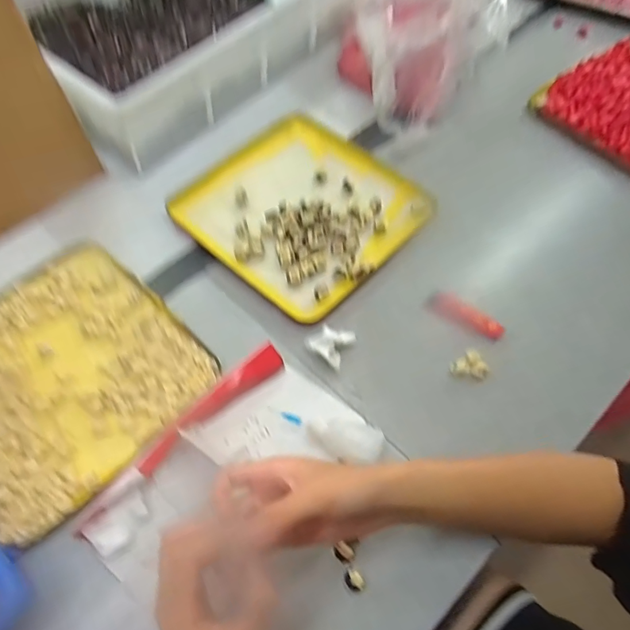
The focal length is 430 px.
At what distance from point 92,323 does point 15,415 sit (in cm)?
11.6

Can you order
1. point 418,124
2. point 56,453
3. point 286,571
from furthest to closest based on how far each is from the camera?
point 418,124
point 56,453
point 286,571

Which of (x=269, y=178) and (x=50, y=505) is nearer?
(x=50, y=505)

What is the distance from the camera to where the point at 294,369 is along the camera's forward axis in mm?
425

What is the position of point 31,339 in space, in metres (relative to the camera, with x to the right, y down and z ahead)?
(-0.293, 0.026, 0.408)

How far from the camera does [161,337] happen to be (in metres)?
0.42

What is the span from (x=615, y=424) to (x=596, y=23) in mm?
988

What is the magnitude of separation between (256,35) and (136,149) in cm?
21.9

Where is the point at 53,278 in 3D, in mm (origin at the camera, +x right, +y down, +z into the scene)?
(-284, -38, 438)

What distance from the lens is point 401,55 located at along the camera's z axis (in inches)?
22.35

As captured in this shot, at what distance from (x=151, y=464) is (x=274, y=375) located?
0.467 feet

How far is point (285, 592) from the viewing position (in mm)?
301

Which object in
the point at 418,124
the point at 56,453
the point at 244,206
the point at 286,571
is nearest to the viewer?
the point at 286,571

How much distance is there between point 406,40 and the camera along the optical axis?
562mm

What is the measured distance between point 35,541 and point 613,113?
80.3 cm

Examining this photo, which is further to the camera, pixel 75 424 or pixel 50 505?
pixel 75 424

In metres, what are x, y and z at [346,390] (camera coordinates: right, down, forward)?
(0.027, 0.077, 0.422)

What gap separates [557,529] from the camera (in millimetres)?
330

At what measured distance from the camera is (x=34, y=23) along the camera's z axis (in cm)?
61.2

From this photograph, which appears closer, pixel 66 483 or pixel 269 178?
pixel 66 483

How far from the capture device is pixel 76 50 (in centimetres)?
61.8

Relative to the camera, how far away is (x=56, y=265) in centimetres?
44.4

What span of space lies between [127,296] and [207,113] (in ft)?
0.92
